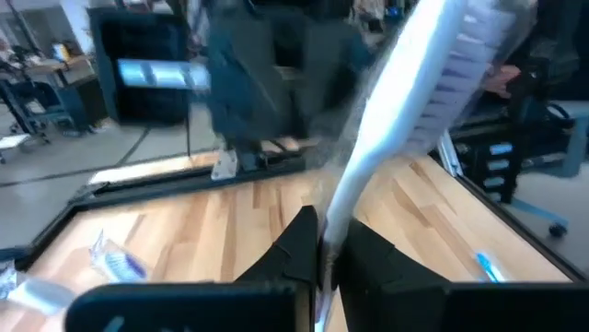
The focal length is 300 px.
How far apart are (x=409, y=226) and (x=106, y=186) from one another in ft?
2.110

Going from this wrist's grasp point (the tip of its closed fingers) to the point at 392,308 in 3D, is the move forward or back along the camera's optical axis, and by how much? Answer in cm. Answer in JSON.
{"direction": "back", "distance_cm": 5.6}

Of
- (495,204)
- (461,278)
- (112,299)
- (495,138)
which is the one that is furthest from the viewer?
(495,138)

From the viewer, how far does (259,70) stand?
0.488ft

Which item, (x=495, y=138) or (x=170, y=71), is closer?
(x=170, y=71)

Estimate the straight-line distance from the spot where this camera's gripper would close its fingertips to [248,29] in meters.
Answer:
0.104

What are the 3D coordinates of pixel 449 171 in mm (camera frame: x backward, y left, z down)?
(-554, -285, 3)

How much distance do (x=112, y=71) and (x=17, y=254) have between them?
53.8 centimetres

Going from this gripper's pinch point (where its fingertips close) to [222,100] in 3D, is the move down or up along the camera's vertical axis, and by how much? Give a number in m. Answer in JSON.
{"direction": "up", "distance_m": 0.056}

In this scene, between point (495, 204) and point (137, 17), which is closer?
point (137, 17)

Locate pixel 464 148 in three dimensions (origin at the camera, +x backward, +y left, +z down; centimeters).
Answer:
(-64.6, -36.5, -4.6)

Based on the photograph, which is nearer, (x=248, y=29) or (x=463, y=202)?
(x=248, y=29)

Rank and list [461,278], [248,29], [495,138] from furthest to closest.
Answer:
1. [495,138]
2. [461,278]
3. [248,29]

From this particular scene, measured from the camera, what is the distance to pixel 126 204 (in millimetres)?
629

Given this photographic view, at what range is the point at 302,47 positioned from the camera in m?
0.156

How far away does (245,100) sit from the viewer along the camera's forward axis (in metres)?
0.153

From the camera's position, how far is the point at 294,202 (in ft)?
1.805

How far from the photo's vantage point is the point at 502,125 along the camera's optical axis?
64.0 cm

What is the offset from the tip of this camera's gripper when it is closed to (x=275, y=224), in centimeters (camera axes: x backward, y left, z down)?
(-39.0, 4.6, 7.3)

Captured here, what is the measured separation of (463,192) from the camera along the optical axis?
50.1 centimetres

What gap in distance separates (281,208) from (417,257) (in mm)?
241

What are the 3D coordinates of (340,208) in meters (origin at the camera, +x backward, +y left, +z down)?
(-0.081, -0.012, 0.011)

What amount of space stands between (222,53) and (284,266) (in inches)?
4.83

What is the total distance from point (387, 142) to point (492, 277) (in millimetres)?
371

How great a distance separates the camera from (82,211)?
0.626m

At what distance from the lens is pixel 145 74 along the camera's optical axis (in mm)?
157

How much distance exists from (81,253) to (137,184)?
196mm
